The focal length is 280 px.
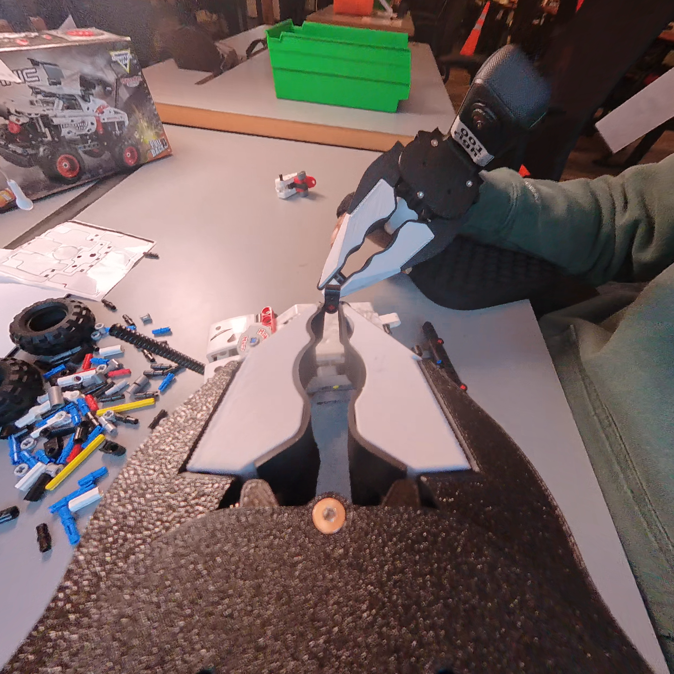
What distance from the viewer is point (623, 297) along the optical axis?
324mm

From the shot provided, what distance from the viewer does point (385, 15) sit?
2323mm

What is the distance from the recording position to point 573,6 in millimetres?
2897

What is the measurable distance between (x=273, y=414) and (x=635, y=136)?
135.63 inches

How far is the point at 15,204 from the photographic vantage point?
369mm

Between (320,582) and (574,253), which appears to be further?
(574,253)

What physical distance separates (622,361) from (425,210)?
190mm

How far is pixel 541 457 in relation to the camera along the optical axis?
22.2cm

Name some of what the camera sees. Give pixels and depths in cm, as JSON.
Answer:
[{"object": "long black toothed rod", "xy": [157, 346], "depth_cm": 15.7}, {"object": "small white-and-red sub-assembly", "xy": [293, 184], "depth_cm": 43.1}, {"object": "grey bench", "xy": [237, 226], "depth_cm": 38.5}, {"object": "printed kit box", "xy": [69, 109], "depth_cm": 36.7}, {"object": "white sticker sheet", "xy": [73, 255], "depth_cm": 32.1}, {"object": "green bin", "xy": [339, 69], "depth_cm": 56.4}]

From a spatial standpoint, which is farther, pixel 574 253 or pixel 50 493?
pixel 574 253

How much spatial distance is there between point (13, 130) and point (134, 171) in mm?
133

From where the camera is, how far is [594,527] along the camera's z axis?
194 mm

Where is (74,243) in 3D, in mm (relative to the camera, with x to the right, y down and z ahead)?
(-308, -109, 332)

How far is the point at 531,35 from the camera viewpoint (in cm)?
324.0

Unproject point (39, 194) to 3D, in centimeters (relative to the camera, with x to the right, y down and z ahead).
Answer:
(-40.3, -19.3, 38.3)

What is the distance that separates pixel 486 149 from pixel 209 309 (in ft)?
0.904

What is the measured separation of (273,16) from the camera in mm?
2688
